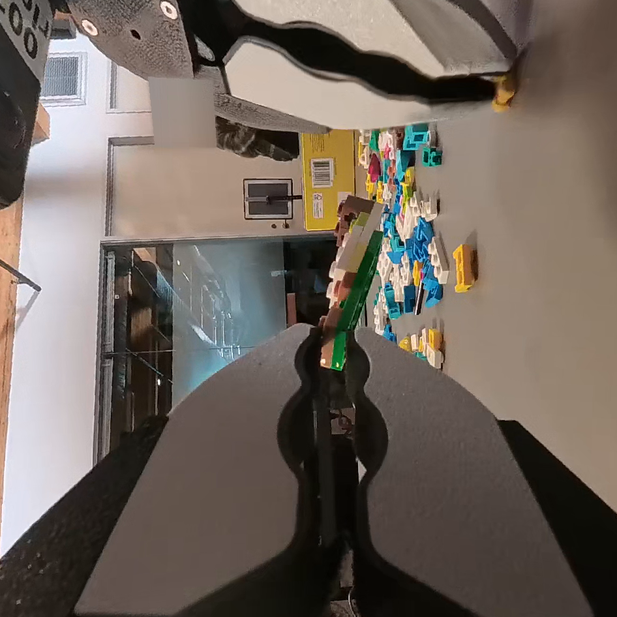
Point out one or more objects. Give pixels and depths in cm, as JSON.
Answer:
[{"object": "long lego strip", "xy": [356, 280], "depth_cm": 15.4}, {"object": "yellow box", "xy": [329, 179], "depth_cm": 63.7}]

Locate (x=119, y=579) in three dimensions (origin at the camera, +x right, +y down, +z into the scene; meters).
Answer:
(-0.024, 0.035, 0.064)

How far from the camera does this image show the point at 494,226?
0.18 metres

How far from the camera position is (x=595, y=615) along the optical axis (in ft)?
0.19

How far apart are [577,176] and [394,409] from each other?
2.93 inches

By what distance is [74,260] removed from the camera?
4.44 metres

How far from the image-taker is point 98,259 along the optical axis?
14.596 feet

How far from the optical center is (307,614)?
0.08 meters

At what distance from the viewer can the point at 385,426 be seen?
3.59 inches

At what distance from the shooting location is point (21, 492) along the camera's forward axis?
3.83 m

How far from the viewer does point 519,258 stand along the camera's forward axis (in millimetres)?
159

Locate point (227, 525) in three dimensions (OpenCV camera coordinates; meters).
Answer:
(-0.011, 0.032, 0.072)
